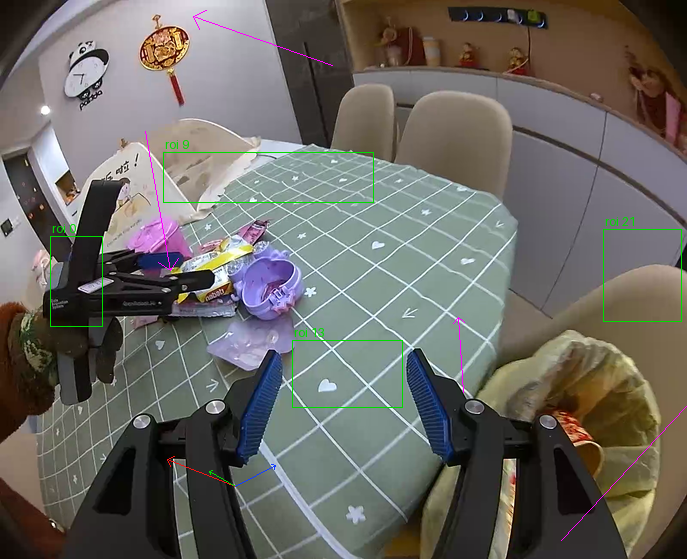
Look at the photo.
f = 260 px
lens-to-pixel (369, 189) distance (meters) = 0.417
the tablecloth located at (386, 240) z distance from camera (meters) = 0.321
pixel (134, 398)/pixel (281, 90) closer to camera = pixel (134, 398)
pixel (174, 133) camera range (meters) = 0.564
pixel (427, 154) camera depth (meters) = 0.762
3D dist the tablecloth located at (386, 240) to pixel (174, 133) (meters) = 0.728
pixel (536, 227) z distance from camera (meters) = 0.833
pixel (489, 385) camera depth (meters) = 0.174
